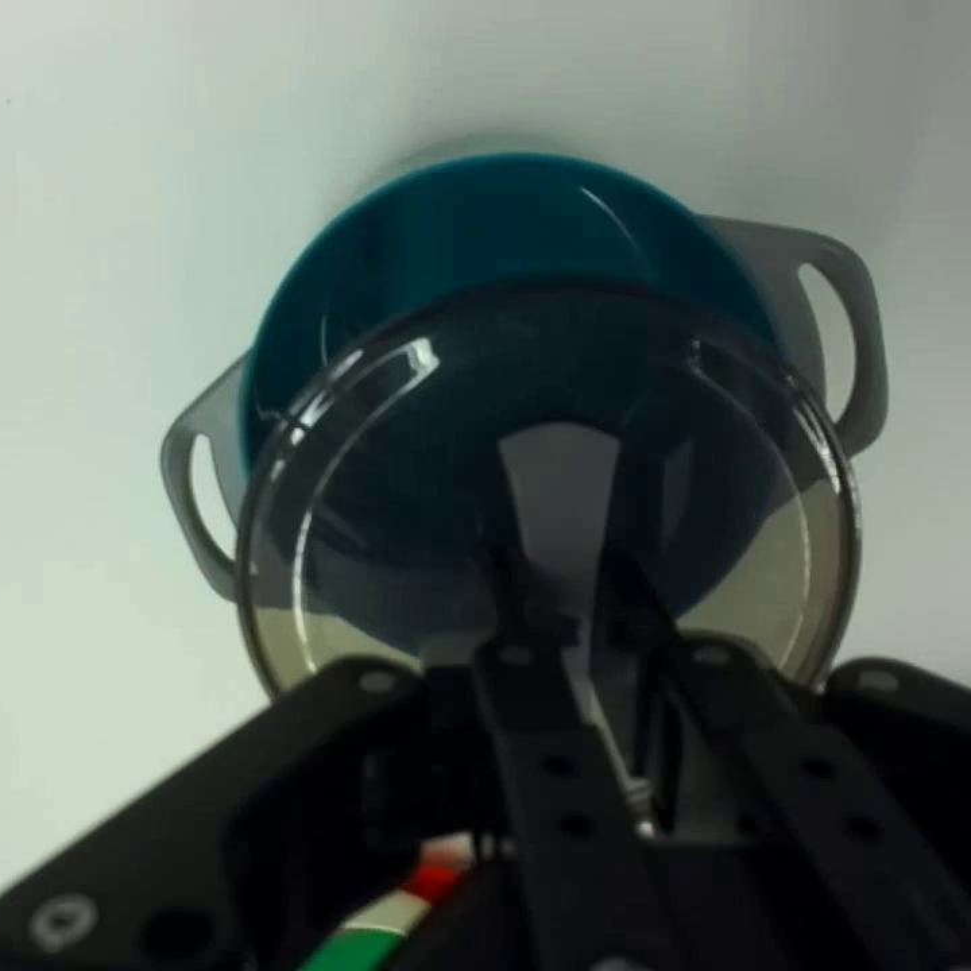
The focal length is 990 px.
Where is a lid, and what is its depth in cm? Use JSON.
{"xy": [556, 426], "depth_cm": 16.6}
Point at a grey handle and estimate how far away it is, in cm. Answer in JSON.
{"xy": [777, 247], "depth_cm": 18.7}
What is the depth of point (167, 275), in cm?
27.9
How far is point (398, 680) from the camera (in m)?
0.12
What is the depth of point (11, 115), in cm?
26.5
